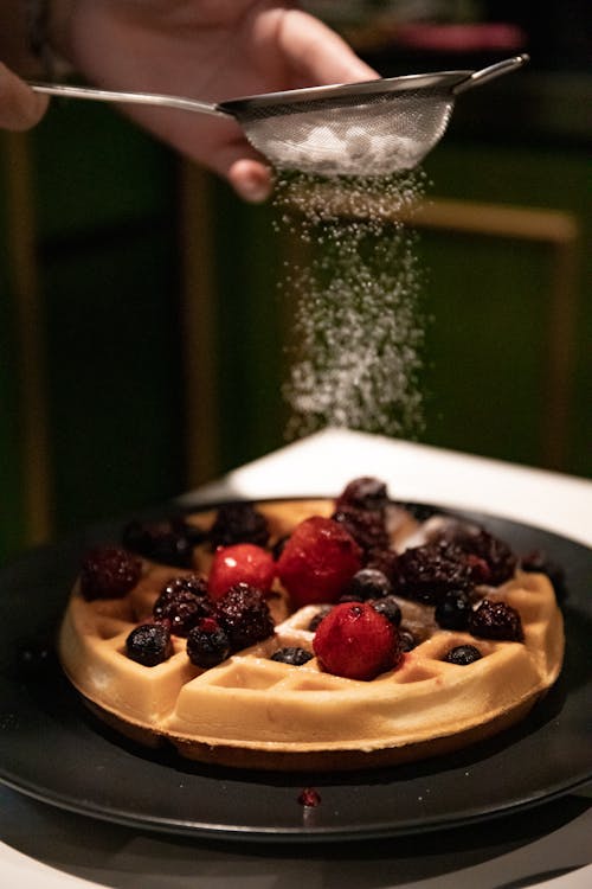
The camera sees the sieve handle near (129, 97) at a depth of 66.9 centimetres.
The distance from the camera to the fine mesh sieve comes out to 70.7 centimetres.
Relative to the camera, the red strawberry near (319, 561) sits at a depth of 69.4 centimetres.
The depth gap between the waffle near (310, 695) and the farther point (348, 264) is 12.6 centimetres.
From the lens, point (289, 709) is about 62.0 centimetres away.
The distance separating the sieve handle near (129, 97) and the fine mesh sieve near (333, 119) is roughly 8.2 centimetres.
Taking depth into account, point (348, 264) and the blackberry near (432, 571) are 13.5 centimetres apart.
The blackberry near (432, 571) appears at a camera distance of 68.7 centimetres.
